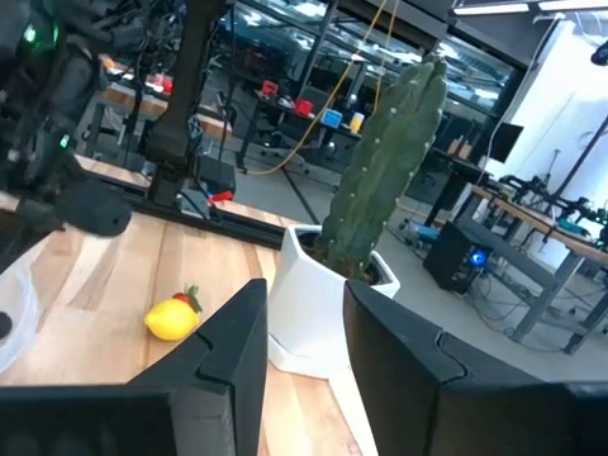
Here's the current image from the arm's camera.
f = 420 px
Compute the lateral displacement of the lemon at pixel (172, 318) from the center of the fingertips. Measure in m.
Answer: About 0.120 meters to the left, I think.
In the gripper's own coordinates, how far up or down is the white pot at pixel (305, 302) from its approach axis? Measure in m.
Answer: It's 0.178 meters down in the gripper's frame.
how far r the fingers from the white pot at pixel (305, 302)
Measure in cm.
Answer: 34.4 centimeters from the fingertips.
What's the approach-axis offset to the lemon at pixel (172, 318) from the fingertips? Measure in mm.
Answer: That'd be 275 millimeters.
